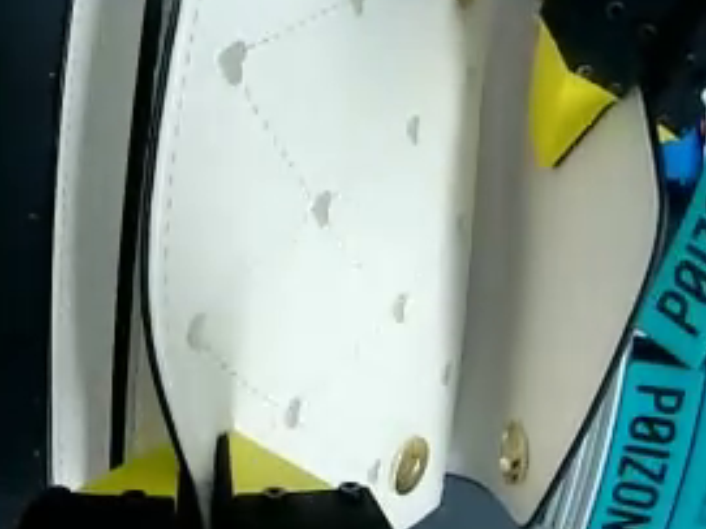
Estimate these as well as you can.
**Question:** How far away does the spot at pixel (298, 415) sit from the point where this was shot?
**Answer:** Roughly 4.9 inches.

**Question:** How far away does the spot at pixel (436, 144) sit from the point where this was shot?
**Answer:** Roughly 6.1 inches.

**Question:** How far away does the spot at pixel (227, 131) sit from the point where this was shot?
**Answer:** Roughly 3.8 inches.

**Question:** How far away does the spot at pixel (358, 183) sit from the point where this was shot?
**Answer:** Roughly 5.1 inches.

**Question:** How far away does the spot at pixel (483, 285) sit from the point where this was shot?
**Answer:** Roughly 7.2 inches.

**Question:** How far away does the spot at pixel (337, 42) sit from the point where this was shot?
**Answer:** Roughly 4.6 inches.

